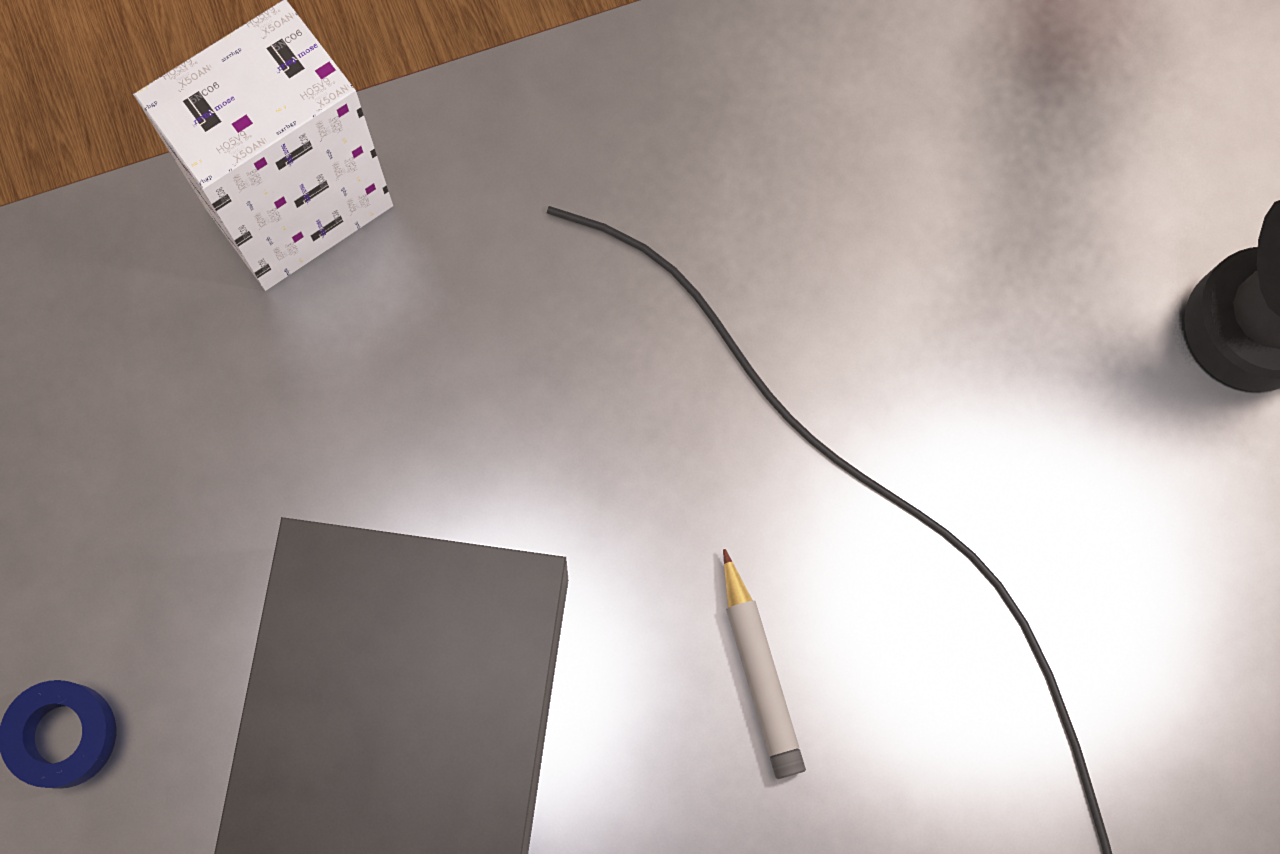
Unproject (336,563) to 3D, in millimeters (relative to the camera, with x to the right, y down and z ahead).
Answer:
(-157, 71, 791)

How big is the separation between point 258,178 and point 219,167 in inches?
1.11

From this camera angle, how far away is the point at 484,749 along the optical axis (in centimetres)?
76.9

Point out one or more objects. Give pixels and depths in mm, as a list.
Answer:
- box (271, 142): 773 mm

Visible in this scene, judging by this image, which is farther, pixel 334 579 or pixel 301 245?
pixel 301 245

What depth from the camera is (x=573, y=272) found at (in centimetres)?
92.2

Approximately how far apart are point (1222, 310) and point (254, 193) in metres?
0.554

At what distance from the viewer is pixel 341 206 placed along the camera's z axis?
2.900ft

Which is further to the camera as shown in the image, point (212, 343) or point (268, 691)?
point (212, 343)

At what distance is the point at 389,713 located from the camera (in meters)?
0.772

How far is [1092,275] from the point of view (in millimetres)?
932

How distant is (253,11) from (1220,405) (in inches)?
53.16

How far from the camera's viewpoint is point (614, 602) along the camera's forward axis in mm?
873

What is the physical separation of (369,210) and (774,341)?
255mm

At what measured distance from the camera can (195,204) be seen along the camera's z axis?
3.039 ft

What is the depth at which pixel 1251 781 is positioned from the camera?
33.77 inches

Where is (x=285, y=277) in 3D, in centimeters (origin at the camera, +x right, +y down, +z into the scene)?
(-21.3, -9.0, 91.5)
